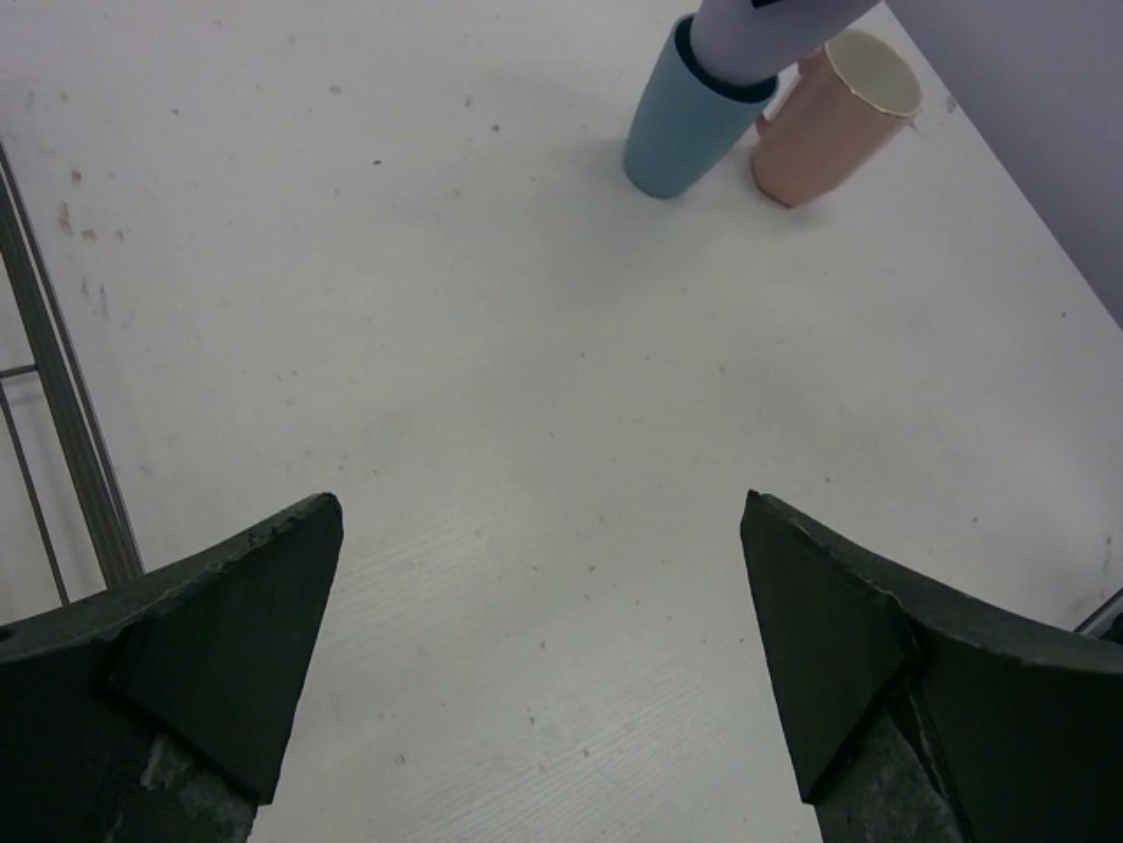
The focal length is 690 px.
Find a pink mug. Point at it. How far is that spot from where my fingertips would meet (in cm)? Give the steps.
Where the fingertips would meet: at (534, 540), depth ~ 14.8 cm
Pink mug: at (851, 97), depth ~ 45.6 cm
Forward = object depth - fingertip depth = 45.6 - 14.8 = 30.8 cm
Right of the fingertips ~ 19.6 cm
Down from the fingertips ~ -24.6 cm
Total distance = sqrt(forward**2 + right**2 + down**2) = sqrt(30.8**2 + 19.6**2 + (-24.6)**2) = 44.0 cm
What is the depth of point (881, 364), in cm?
52.0
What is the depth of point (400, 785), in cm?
30.8
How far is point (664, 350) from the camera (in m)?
0.453
